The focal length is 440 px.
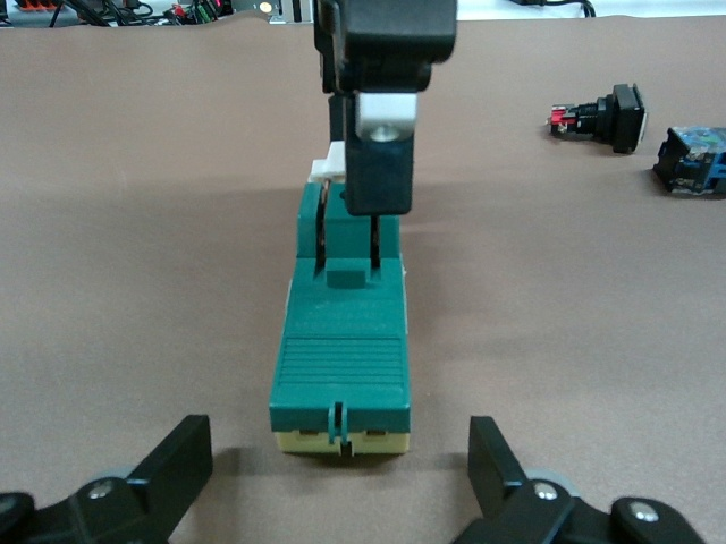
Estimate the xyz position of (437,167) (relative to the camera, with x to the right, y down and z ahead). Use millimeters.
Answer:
(49, -76, 304)

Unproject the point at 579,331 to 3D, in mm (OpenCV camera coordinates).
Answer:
(93, 24, 191)

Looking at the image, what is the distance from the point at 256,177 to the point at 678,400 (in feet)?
0.844

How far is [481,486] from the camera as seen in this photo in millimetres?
133

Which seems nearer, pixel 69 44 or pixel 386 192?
pixel 386 192

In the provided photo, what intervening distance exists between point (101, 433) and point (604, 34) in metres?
0.691

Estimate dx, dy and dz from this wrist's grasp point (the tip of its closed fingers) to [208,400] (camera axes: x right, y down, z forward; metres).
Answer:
(-0.050, -0.015, 0.001)

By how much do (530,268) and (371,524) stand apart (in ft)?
0.476

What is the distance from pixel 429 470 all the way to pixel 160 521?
8.1 cm

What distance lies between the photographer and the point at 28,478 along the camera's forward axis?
0.143 meters

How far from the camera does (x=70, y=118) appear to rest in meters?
0.372

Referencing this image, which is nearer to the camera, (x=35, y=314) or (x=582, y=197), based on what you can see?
(x=35, y=314)

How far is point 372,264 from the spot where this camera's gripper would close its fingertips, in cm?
7.1

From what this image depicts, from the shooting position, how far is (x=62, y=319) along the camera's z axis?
19.7 centimetres

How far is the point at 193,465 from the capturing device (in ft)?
0.452

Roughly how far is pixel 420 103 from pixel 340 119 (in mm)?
209

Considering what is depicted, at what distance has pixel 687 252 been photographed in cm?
23.1

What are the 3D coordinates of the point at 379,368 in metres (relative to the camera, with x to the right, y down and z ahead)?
(0.004, 0.030, 0.142)

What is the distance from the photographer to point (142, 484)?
114 millimetres

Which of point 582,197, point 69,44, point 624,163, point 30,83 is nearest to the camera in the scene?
point 582,197

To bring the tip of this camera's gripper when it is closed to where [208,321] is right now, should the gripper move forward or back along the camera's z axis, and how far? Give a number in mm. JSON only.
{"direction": "forward", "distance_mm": 32}

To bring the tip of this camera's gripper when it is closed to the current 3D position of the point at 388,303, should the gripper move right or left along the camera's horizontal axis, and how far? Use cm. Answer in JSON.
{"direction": "right", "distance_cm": 1.8}

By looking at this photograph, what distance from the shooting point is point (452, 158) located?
0.314m

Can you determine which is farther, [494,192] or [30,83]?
[30,83]

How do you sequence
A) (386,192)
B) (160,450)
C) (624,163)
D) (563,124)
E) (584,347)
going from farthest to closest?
(563,124) > (624,163) > (584,347) > (386,192) > (160,450)

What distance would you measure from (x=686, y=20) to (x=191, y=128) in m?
0.697

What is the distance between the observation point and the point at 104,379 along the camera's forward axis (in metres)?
0.173
